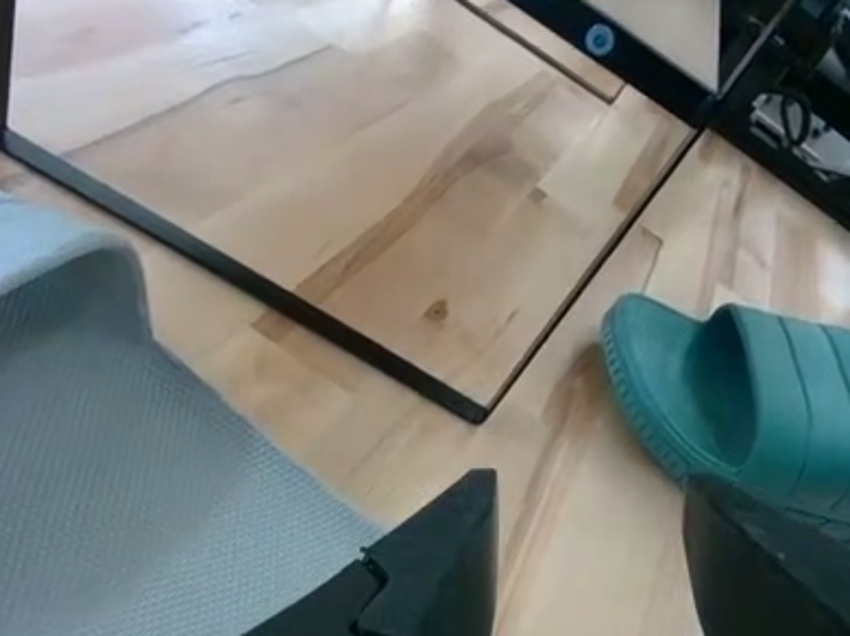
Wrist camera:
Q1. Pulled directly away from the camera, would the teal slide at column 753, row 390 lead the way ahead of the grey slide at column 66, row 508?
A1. Yes

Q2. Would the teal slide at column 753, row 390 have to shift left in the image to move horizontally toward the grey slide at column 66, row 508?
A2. Yes

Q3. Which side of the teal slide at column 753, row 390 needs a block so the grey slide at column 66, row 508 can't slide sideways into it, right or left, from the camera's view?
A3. Left

